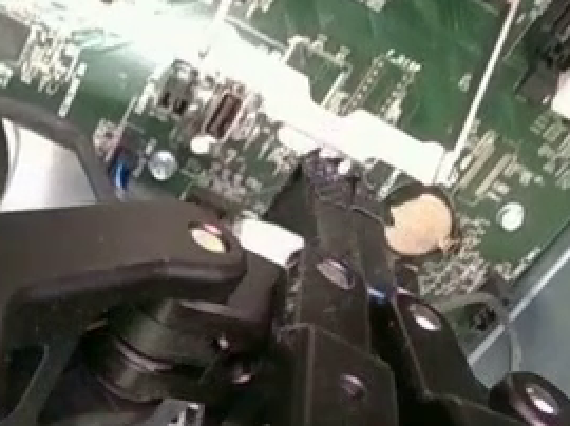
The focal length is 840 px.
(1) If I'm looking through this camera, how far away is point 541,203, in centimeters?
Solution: 24.3 cm.
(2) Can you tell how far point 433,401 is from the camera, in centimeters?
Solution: 10.3 cm.
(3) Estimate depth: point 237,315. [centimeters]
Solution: 11.6 cm.
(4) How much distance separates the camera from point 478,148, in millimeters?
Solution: 234 mm.
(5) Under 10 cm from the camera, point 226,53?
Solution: No.
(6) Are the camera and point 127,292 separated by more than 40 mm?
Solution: Yes.
